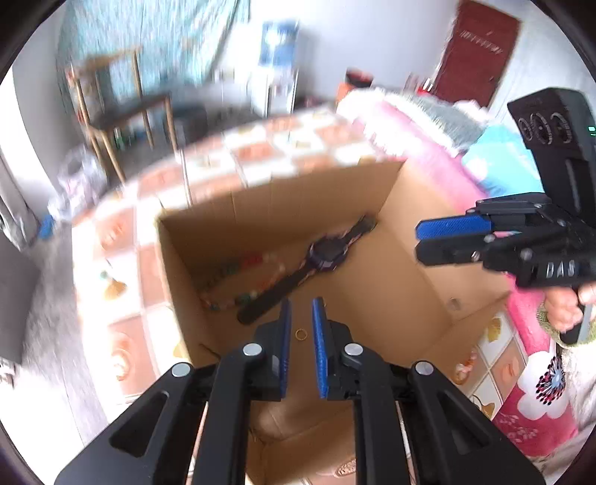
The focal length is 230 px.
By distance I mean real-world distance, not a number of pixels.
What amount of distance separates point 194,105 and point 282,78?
0.628 metres

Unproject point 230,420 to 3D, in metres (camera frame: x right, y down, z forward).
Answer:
(-0.019, 0.046, 0.048)

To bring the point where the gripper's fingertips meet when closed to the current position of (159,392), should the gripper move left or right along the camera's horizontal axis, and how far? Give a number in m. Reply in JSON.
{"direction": "left", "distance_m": 0.044}

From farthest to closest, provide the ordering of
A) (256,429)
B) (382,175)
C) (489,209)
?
(382,175) → (256,429) → (489,209)

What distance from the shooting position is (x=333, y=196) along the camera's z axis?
26.0cm

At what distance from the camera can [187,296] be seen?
0.581ft

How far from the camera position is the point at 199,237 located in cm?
21.0

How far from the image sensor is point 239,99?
1456 millimetres

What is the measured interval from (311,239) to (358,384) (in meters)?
0.242

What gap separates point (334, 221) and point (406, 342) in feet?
0.602

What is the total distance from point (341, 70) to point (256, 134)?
71.91 inches

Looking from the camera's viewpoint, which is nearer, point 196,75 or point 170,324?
point 170,324

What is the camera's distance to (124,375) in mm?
175

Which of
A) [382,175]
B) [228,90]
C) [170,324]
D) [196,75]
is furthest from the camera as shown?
[228,90]

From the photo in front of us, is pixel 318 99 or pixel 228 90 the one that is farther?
pixel 318 99

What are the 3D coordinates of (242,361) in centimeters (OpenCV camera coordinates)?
(-2.0, 3.8, 7.2)

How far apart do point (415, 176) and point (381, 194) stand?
6.0 cm

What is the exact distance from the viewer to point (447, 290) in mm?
263

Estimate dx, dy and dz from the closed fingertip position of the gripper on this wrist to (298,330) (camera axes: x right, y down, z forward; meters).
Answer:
(0.001, 0.051, 0.107)

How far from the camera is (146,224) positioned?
0.290 m

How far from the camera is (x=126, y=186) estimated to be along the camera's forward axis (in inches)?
12.98

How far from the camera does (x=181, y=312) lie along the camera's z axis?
137mm

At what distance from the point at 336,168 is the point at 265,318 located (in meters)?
0.178

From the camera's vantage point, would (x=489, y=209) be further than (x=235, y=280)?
No

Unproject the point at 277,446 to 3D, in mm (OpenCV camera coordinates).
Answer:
(-19, 183, 156)

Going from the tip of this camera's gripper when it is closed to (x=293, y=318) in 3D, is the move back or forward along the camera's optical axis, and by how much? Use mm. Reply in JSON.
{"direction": "forward", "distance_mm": 114}

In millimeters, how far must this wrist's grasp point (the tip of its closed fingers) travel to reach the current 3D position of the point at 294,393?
129
